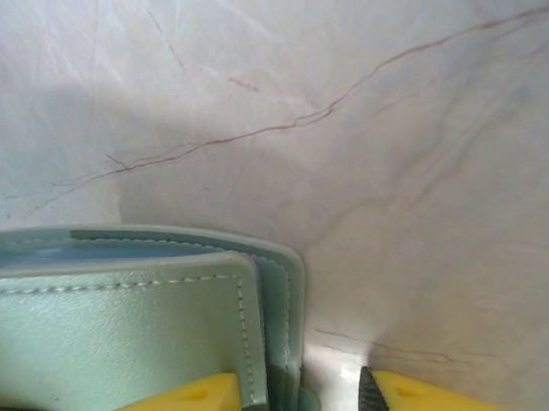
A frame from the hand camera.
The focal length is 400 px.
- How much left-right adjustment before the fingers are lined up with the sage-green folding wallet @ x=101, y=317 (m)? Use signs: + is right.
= -0.042
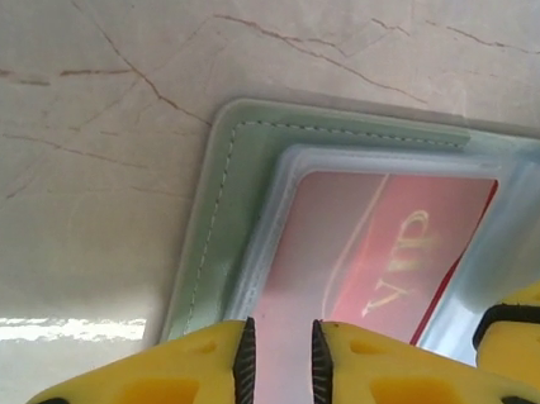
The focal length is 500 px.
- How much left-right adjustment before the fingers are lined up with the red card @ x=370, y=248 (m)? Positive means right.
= 0.021
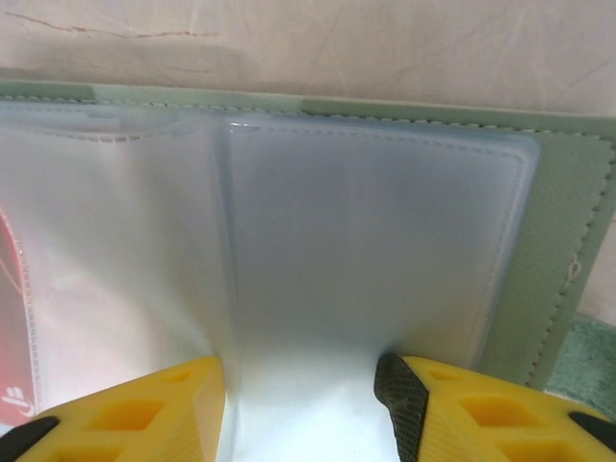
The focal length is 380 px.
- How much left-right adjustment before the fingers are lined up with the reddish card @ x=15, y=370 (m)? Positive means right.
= -0.081
